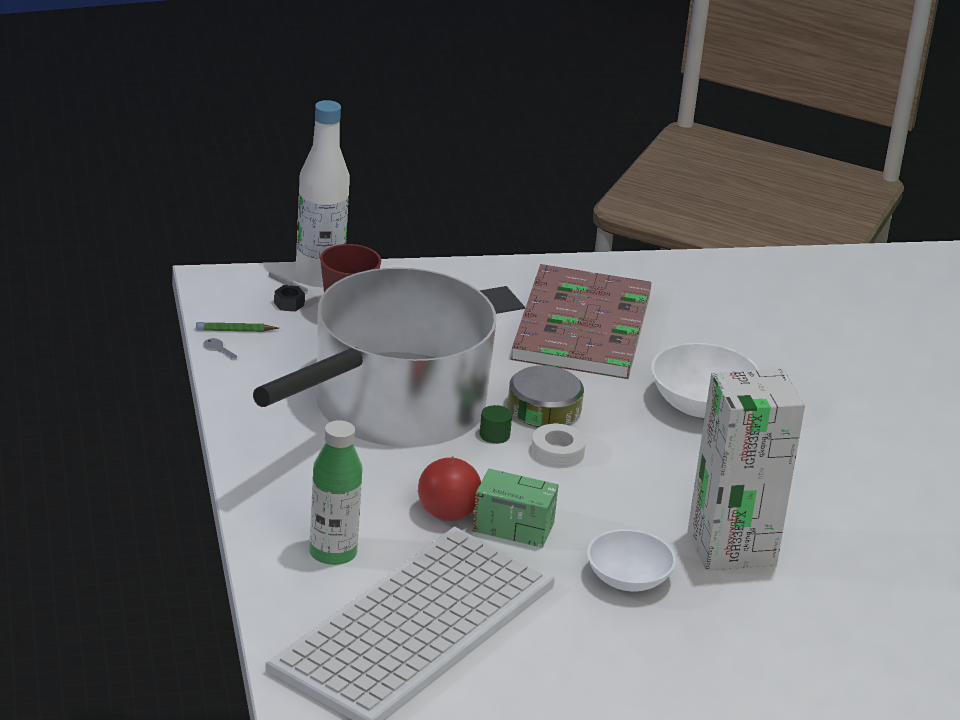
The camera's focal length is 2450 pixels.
Query: The box @ (745, 468) vs the book @ (582, 321): is the first one farther from the camera? Yes or no?
Result: no
Query: The bowl @ (692, 373) vs the spot at pixel (36, 245): is the first one farther from the camera? Yes or no?
Result: no
Query: The spot at pixel (821, 331) vs the bottle @ (336, 497): is the first one farther from the camera? Yes or no?
Result: yes
Query: The spot at pixel (419, 683) vs the spot at pixel (399, 333): is the first one farther from the camera? Yes or no?
Result: no
Query: The spot at pixel (590, 81) vs the spot at pixel (75, 276): is the first one farther from the camera? Yes or no?
Result: yes
